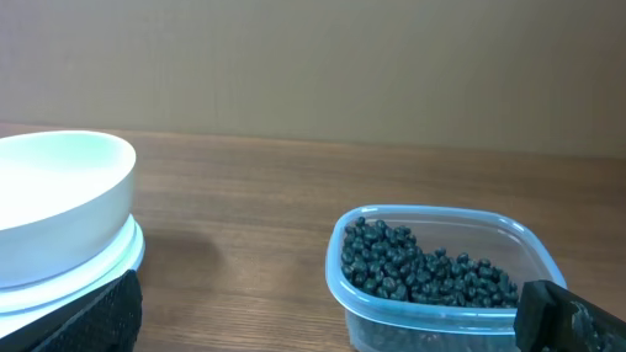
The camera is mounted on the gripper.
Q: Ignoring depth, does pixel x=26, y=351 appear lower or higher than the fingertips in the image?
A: lower
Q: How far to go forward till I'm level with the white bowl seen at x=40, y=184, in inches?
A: 10.0 inches
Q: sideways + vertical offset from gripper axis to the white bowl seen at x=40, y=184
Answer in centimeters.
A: 28.1 centimeters to the left, 11.2 centimeters down
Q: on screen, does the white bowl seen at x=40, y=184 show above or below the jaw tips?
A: above
